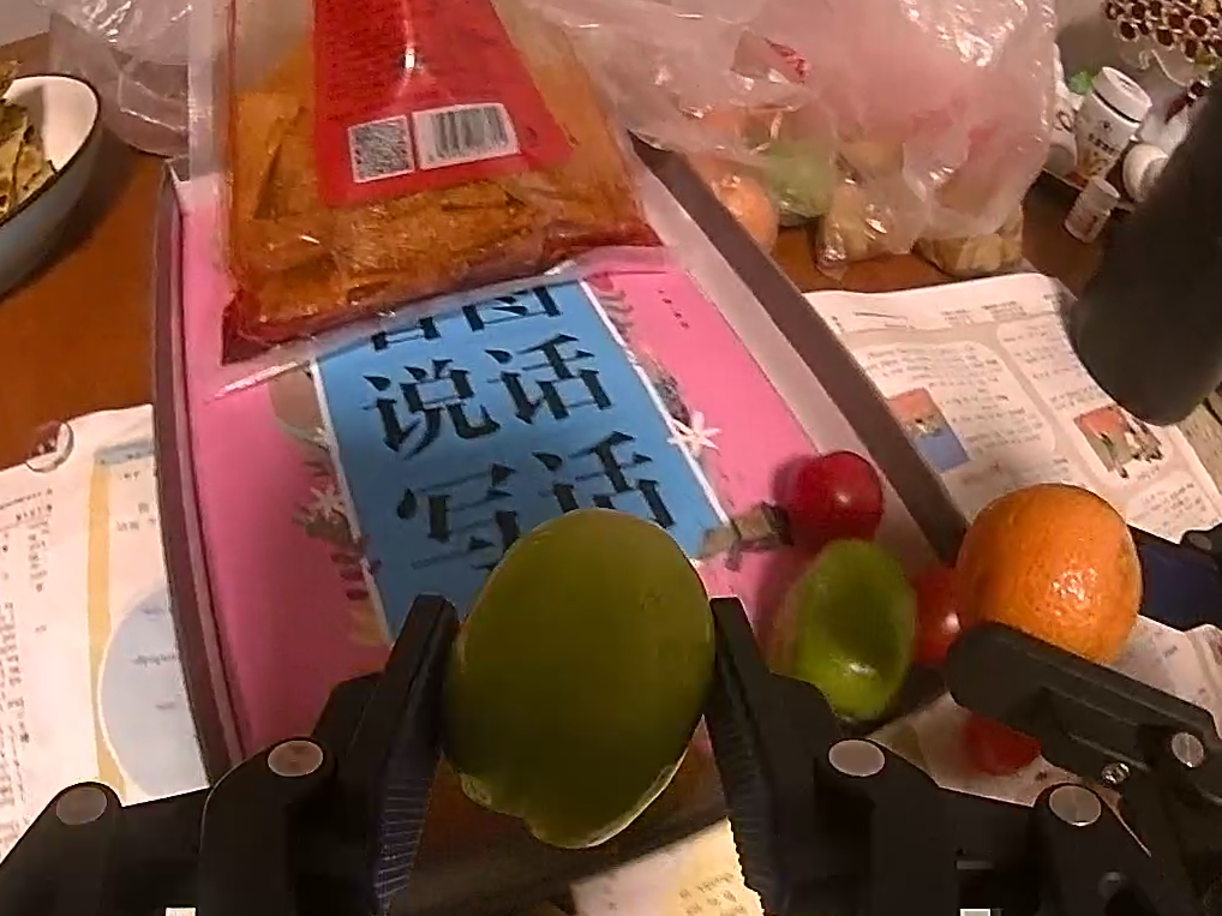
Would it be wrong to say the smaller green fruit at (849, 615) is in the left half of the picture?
yes
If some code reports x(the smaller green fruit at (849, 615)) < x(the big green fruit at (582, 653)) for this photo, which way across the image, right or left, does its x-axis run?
left
